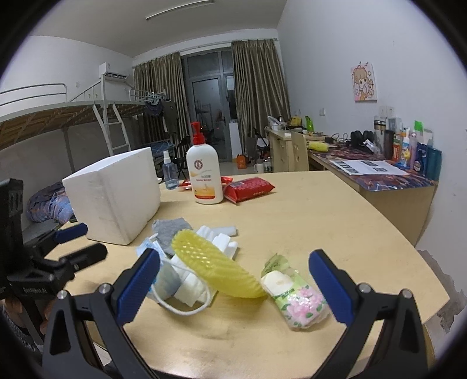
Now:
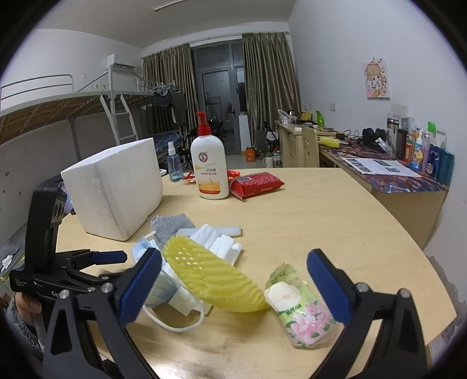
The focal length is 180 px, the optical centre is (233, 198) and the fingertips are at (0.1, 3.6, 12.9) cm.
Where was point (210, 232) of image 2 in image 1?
[207, 232]
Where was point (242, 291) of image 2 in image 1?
[241, 282]
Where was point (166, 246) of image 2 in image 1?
[173, 240]
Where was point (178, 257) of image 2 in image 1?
[183, 250]
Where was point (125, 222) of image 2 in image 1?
[126, 226]
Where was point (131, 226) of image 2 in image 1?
[132, 231]
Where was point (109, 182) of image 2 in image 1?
[111, 189]
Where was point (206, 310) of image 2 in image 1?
[209, 300]
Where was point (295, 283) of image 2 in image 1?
[289, 273]
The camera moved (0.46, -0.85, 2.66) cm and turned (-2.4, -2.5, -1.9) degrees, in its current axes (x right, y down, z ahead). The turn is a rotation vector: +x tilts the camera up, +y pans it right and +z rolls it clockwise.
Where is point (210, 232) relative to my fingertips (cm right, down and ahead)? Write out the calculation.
Same point in image 1: (207, 232)
Lens distortion: small
Corrected for the turn = (207, 232) rotated by (2.4, 2.5, 1.9) degrees = (214, 223)
Shift in y = 223 - 232 = -9 px, too small to triangulate
Depth by eye ≈ 26.5 cm
Right of the camera ≈ -3.6 cm
Down from the camera ≈ 5.1 cm
Offset = (right, down, depth) - fingertips = (-3.6, 5.1, 26.5) - (0.1, 3.6, 12.9) = (-3.7, 1.5, 13.6) cm
Would closing now pinch that exact spot? no
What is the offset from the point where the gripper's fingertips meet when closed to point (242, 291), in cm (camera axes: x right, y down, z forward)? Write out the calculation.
Same point in image 1: (241, 282)
Lens distortion: too large to triangulate
Depth by eye ≈ 12.4 cm
Right of the camera ≈ 0.7 cm
Down from the camera ≈ 7.1 cm
Offset = (right, down, depth) - fingertips = (0.7, 7.1, 12.4) - (0.1, 3.6, 12.9) = (0.6, 3.5, -0.5) cm
Would closing now pinch that exact spot? no
